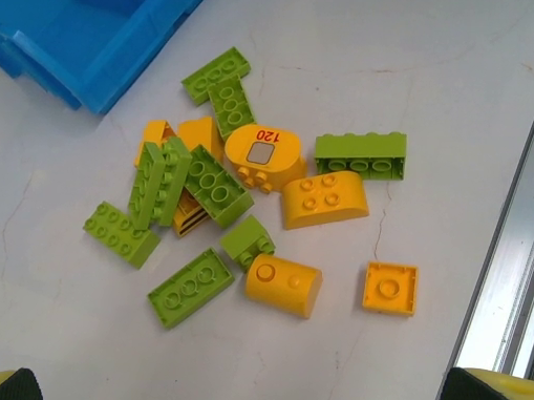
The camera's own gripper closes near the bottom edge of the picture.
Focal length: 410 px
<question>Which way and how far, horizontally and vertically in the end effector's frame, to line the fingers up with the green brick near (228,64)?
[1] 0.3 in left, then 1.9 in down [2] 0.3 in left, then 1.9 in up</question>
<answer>[2] 0.3 in left, then 1.9 in up</answer>
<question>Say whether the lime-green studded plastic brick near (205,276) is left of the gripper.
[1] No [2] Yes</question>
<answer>[2] Yes</answer>
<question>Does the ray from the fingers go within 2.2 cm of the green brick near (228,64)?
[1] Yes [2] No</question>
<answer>[2] No</answer>
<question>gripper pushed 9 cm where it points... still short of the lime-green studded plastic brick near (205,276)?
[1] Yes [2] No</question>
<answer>[1] Yes</answer>
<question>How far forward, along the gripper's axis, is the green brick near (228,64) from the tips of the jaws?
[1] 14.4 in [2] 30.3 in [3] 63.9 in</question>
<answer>[1] 14.4 in</answer>
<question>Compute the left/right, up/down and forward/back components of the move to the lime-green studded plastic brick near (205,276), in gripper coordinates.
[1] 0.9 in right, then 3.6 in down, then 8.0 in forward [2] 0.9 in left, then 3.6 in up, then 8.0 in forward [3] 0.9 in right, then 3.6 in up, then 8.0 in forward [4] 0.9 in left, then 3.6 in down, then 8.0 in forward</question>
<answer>[4] 0.9 in left, then 3.6 in down, then 8.0 in forward</answer>
